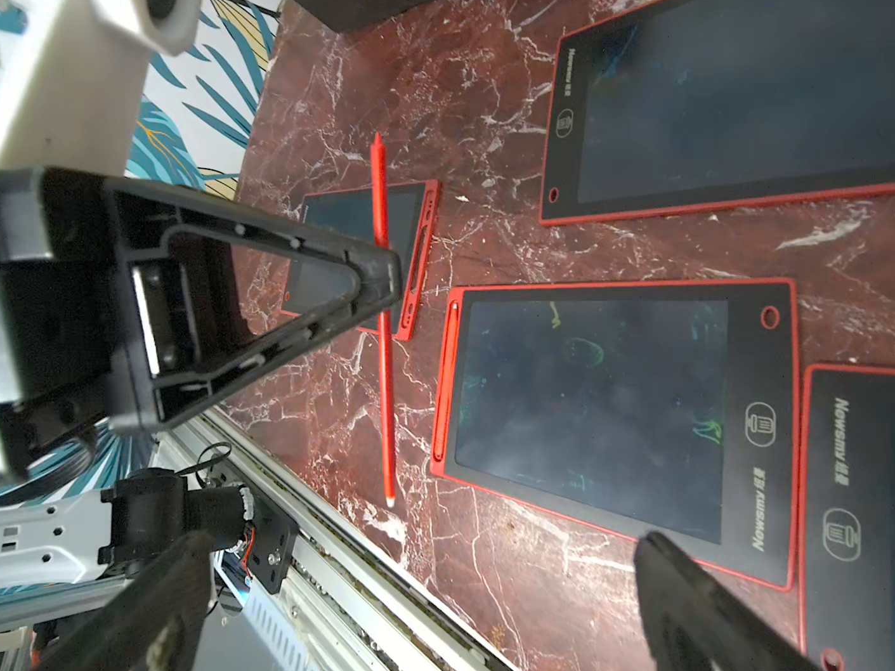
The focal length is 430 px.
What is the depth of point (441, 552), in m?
0.33
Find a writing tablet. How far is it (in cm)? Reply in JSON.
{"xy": [837, 71], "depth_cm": 22.4}
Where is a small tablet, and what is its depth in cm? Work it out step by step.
Position in the image: (617, 394)
Edges: (434, 424), (794, 434)
Span in the image = sqrt((794 - 434)^2 + (434 - 424)^2) = 360 px
True span ≈ 22.3 cm
Depth = focal length * true span / span in the image = 430 * 22.3 / 360 = 26.6 cm
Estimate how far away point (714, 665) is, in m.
0.07
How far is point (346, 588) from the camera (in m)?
0.39
